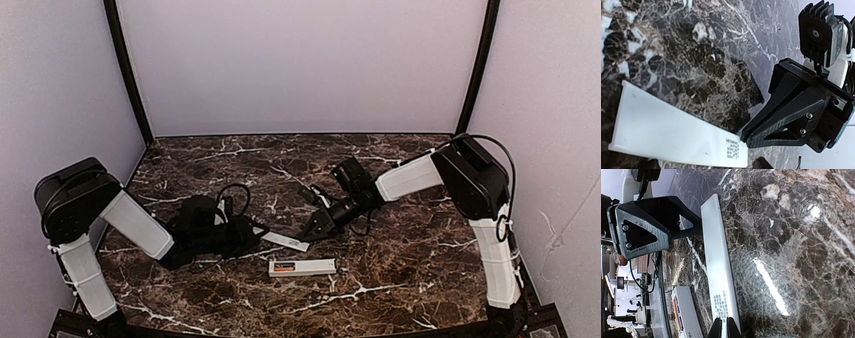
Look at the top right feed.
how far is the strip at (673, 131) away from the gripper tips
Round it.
Measured at the fingertips, my distance to the strip at (673, 131) is 3 centimeters.

